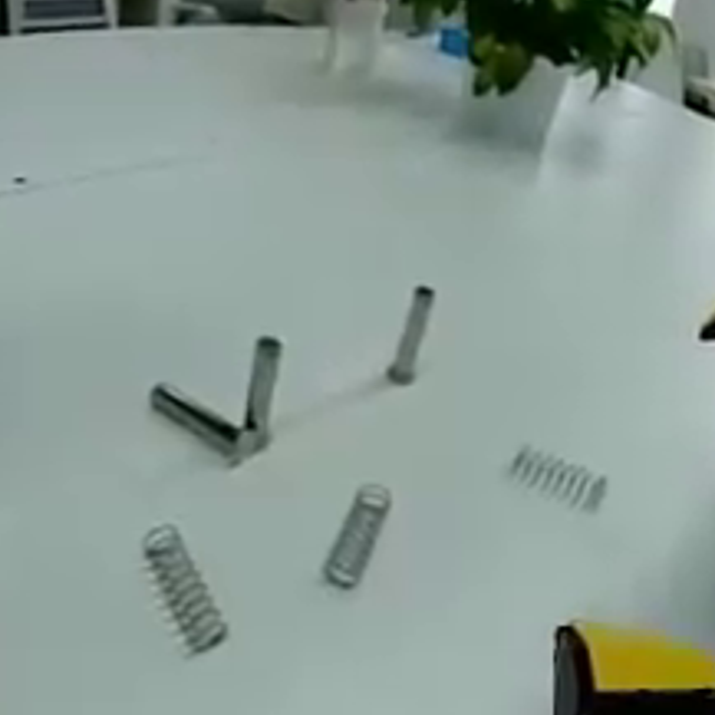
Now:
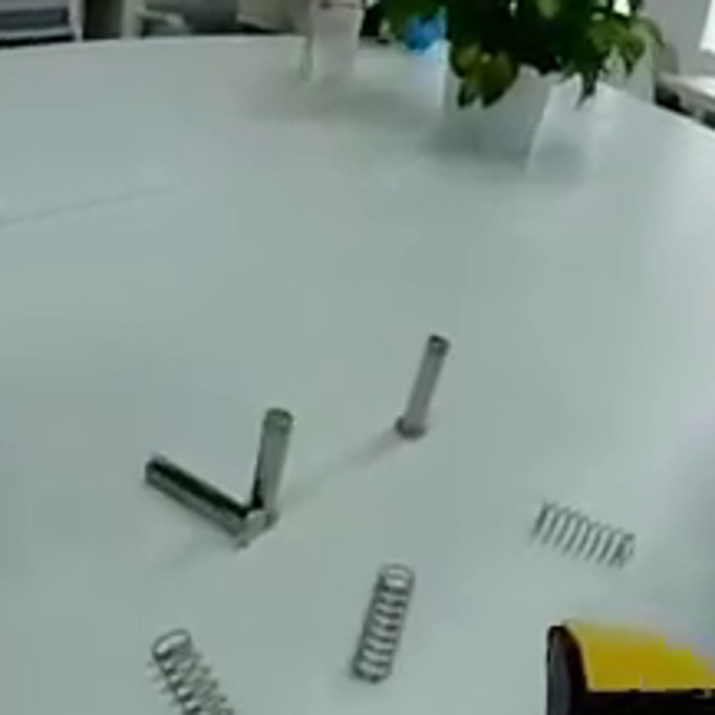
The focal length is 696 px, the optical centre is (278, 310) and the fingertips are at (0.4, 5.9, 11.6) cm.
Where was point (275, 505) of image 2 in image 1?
[266, 429]
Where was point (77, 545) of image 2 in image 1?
[78, 466]
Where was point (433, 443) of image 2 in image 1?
[421, 388]
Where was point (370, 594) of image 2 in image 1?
[348, 510]
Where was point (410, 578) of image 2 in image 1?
[387, 498]
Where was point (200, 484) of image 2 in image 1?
[198, 408]
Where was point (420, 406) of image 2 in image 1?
[409, 354]
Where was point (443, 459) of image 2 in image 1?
[429, 402]
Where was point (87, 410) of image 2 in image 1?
[98, 346]
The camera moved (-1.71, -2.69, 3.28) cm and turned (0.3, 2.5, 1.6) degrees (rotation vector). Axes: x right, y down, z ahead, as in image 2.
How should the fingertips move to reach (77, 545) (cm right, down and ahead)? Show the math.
Match in image 1: (78, 466)
Lens distortion: too large to triangulate
Estimated depth ≈ 27.2 cm
Right of the camera ≈ -8.4 cm
Down from the camera ≈ 9.9 cm
Offset = (right, down, depth) - fingertips = (-8.4, 9.9, 27.2) - (0.4, 5.9, 11.6) = (-8.8, 4.0, 15.6) cm
Would closing now pinch that exact spot? no
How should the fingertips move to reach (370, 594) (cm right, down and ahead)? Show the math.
Match in image 1: (348, 510)
Lens distortion: too large to triangulate
Estimated depth ≈ 27.4 cm
Right of the camera ≈ 3.9 cm
Down from the camera ≈ 12.0 cm
Offset = (right, down, depth) - fingertips = (3.9, 12.0, 27.4) - (0.4, 5.9, 11.6) = (3.5, 6.1, 15.8) cm
Would closing now pinch that exact spot? no
